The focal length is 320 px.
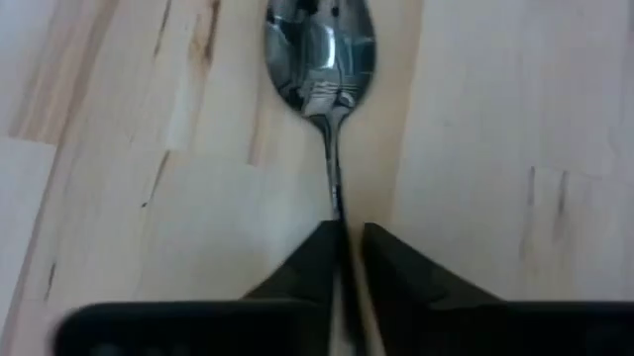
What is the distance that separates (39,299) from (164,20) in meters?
0.095

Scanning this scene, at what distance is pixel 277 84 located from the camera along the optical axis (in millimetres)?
89

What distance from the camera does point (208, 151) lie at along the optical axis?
0.093 metres

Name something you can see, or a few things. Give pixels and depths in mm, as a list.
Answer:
- bowl (319, 48): 88 mm

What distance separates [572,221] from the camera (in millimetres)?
80

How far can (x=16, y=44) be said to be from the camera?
106 millimetres

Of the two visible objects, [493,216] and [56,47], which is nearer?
[493,216]

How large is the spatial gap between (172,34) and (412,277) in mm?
96

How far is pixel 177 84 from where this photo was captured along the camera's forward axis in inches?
3.76

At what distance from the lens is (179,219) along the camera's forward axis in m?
0.092

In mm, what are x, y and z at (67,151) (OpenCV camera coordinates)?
(-81, -9, 102)

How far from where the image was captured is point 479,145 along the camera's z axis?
8.4 cm

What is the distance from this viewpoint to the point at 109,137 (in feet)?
0.329

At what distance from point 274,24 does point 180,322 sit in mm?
80

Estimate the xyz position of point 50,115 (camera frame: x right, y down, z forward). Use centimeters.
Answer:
(-8.8, -2.1, 10.3)
